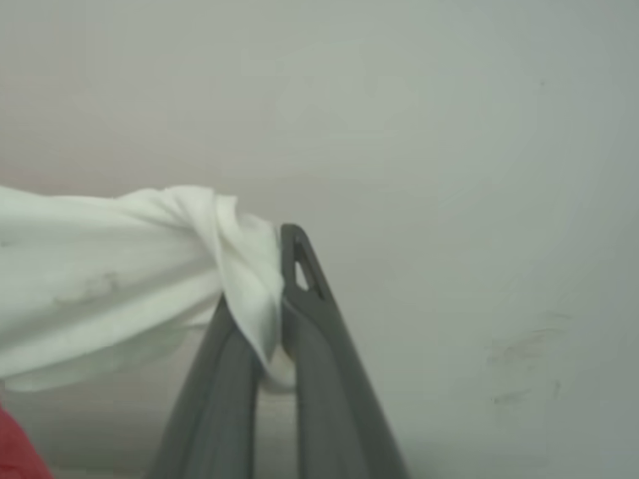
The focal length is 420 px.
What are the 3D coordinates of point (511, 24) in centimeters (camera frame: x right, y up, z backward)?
(14.3, 16.0, -30.8)

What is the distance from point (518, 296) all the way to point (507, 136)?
0.587 ft

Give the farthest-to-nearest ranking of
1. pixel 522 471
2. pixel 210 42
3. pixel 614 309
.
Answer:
pixel 522 471 > pixel 614 309 > pixel 210 42

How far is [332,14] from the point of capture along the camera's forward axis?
0.292 metres

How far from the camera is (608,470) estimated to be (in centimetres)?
64.7

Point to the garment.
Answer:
[30,277]

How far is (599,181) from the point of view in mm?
385

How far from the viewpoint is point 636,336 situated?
1.635 ft

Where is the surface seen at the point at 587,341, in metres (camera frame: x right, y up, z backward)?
(0.299, -0.114, -0.494)

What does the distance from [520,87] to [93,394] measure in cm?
54.4

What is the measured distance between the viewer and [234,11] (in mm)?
283

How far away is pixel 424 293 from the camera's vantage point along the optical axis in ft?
1.424

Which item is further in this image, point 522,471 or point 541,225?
point 522,471

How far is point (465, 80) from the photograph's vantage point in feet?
1.069

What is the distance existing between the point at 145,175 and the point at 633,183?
1.420ft

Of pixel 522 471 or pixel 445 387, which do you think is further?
pixel 522 471

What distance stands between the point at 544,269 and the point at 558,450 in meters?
0.329

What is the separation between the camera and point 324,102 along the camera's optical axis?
0.323 meters
